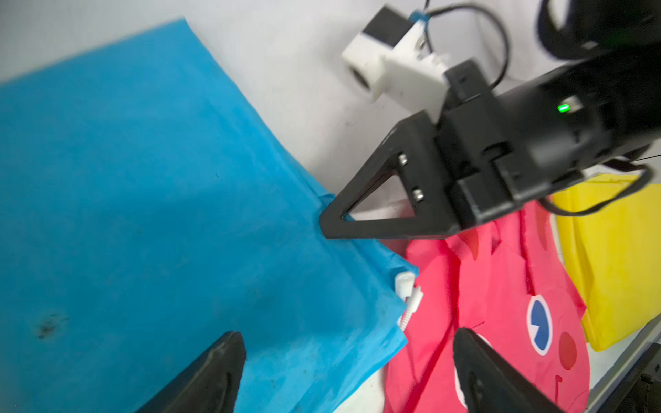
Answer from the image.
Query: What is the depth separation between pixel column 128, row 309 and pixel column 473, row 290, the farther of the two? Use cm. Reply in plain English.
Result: Seen from the camera, pixel column 473, row 290 lies further off than pixel column 128, row 309 by about 6.9 centimeters.
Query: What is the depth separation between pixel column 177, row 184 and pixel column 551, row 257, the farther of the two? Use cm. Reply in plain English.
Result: Seen from the camera, pixel column 551, row 257 lies further off than pixel column 177, row 184 by about 11.4 centimeters.
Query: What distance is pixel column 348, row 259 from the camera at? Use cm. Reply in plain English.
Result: The distance from the camera to pixel column 348, row 259 is 15.0 centimeters.
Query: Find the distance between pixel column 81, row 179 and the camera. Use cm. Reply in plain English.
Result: Seen from the camera, pixel column 81, row 179 lies at a depth of 12.1 centimeters.
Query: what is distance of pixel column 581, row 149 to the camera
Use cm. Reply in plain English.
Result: Pixel column 581, row 149 has a depth from the camera of 10.6 centimeters.
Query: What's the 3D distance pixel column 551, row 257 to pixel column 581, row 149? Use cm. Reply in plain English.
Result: The straight-line distance between pixel column 551, row 257 and pixel column 581, row 149 is 20.2 centimeters.
